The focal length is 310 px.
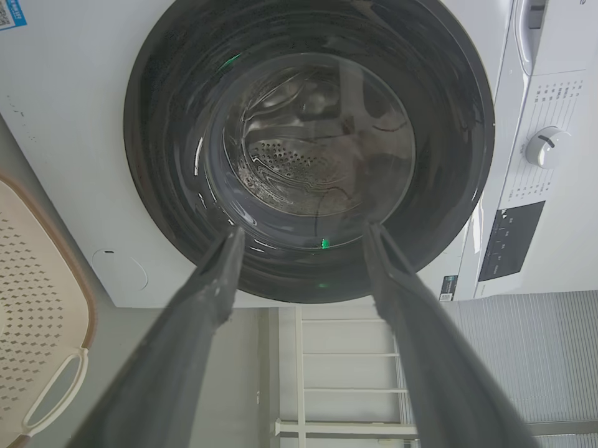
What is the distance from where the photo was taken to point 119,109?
430 millimetres

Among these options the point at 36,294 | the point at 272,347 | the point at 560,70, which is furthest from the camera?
the point at 272,347

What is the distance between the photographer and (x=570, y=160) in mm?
438

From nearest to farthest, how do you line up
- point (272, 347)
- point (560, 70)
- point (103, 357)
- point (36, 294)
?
point (560, 70)
point (36, 294)
point (103, 357)
point (272, 347)

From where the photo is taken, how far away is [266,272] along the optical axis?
1.757ft

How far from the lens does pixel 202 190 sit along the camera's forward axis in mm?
481

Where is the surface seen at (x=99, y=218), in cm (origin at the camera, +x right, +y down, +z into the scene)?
(-35.4, -1.0, 54.8)

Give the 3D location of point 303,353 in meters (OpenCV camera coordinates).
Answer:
(0.024, 0.812, 1.935)

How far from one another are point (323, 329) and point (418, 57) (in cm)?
183.6

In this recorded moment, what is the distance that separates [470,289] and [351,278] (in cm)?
24.1

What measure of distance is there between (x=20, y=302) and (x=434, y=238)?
2.065ft

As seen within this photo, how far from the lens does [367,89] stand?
1.343 feet

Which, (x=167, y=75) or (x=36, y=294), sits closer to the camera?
(x=167, y=75)

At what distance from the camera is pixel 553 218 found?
0.499m

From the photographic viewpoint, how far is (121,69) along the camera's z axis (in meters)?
0.399

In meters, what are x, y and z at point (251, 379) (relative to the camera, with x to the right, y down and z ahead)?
(-0.249, 0.823, 1.637)

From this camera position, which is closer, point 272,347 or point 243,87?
point 243,87

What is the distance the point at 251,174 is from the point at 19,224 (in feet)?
1.053

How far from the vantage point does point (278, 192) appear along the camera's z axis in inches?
21.31

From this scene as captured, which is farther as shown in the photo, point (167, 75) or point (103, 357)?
point (103, 357)

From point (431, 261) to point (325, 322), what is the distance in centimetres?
154.2

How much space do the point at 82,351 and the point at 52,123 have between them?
1.111 ft

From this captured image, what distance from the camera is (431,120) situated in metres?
0.384
